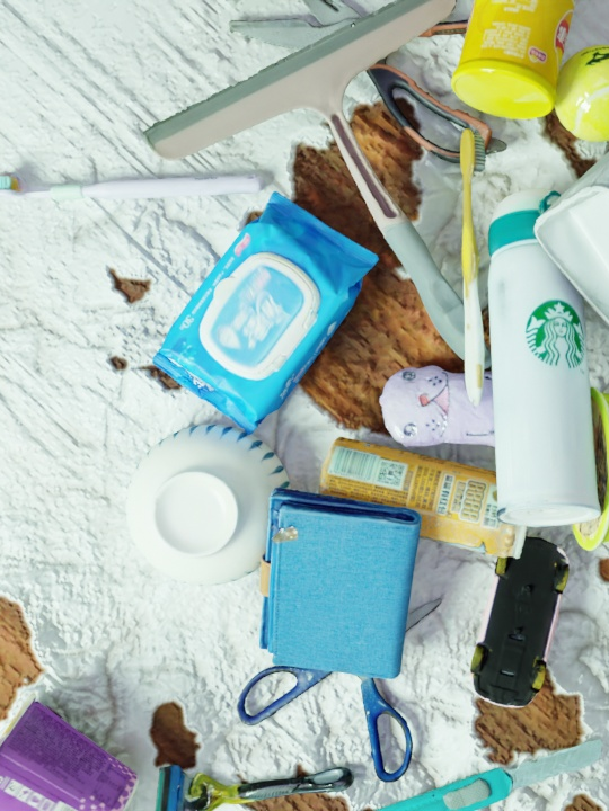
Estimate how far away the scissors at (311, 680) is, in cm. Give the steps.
Opposite edges: (241, 719), (441, 599)
Actual span across the view ~ 17.0 cm
Span in pixels = sqrt((441 - 241)**2 + (719 - 599)**2) = 233 px
Focal length ~ 1030 px
Distance from the camera = focal length * actual span / span in pixels = 1030 * 17.0 / 233 = 75.2 cm
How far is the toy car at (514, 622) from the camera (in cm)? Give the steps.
Opposite edges: (537, 537), (499, 706)
Actual span across the view ~ 12.5 cm
Span in pixels = sqrt((537 - 499)**2 + (706 - 537)**2) = 173 px
Distance from the camera = focal length * actual span / span in pixels = 1030 * 12.5 / 173 = 74.4 cm
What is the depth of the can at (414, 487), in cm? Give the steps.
Opposite edges: (320, 473), (526, 531)
Actual span across the view ~ 15.0 cm
Span in pixels = sqrt((526 - 320)**2 + (531 - 473)**2) = 214 px
Distance from the camera = focal length * actual span / span in pixels = 1030 * 15.0 / 214 = 72.2 cm
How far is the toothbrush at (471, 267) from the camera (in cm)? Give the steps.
Opposite edges: (471, 129), (476, 405)
Actual span across the view ~ 19.1 cm
Span in pixels = sqrt((476 - 471)**2 + (405 - 129)**2) = 276 px
Distance from the camera = focal length * actual span / span in pixels = 1030 * 19.1 / 276 = 71.3 cm
